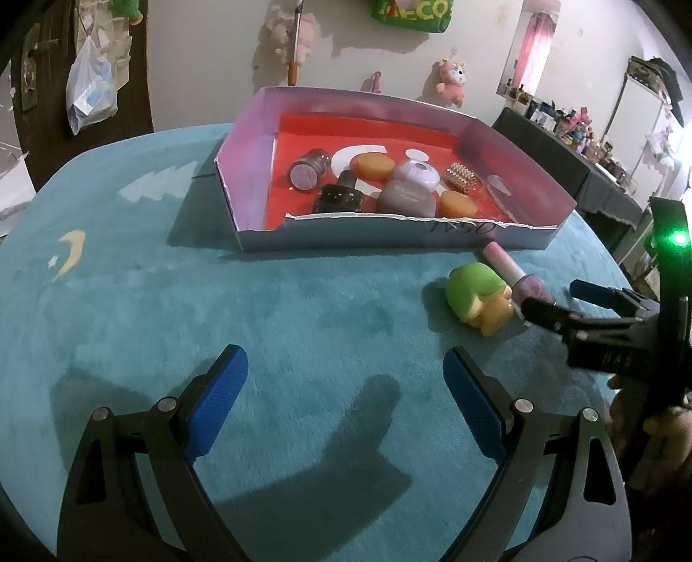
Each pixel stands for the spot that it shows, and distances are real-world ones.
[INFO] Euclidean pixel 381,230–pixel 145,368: 17 centimeters
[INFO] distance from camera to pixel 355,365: 14 centimeters
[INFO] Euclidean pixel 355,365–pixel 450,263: 11 centimeters
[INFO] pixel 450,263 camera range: 20 centimeters
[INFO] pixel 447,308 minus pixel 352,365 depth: 3 centimeters
